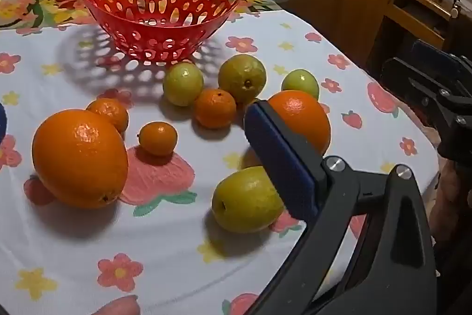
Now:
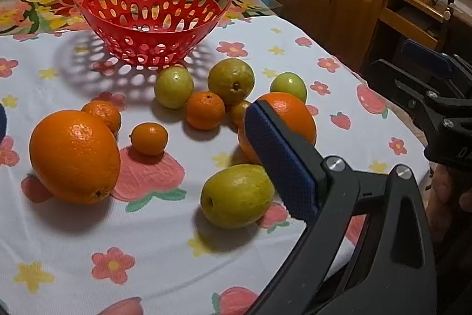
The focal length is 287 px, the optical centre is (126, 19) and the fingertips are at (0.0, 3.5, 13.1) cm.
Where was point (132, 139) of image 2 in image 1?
[140, 138]
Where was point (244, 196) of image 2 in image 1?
[258, 200]
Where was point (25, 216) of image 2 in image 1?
[27, 219]
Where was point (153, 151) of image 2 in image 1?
[161, 152]
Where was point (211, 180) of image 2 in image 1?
[224, 183]
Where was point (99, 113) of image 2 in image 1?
[105, 112]
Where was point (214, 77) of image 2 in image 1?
[225, 73]
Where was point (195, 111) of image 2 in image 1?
[205, 109]
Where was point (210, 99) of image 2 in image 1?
[221, 97]
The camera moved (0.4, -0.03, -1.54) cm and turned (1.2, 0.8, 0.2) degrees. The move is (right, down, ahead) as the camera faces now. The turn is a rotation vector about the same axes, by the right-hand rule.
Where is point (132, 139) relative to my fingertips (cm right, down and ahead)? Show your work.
Match in image 1: (140, 138)
Lens distortion: small
With the camera's turn undone = (140, 138) rotated by (-1.2, -0.8, -0.2) degrees = (137, 145)
Parallax in y = 145 − 139 = 6 px, too small to triangulate
Depth ≈ 27.2 cm
Right of the camera ≈ 0.7 cm
Down from the camera ≈ 12.0 cm
From the fingertips = (right, down, depth) − fingertips = (0.7, 12.0, 27.2) − (0.0, 3.5, 13.1) = (0.7, 8.5, 14.1) cm
If I closed now, would that point be between the fingertips? no
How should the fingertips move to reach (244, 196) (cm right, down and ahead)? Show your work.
Match in image 1: (258, 200)
Lens distortion: too large to triangulate
Depth ≈ 17.4 cm
Right of the camera ≈ 9.0 cm
Down from the camera ≈ 13.4 cm
From the fingertips = (right, down, depth) − fingertips = (9.0, 13.4, 17.4) − (0.0, 3.5, 13.1) = (9.0, 9.9, 4.3) cm
If I closed now, would that point be between the fingertips? no
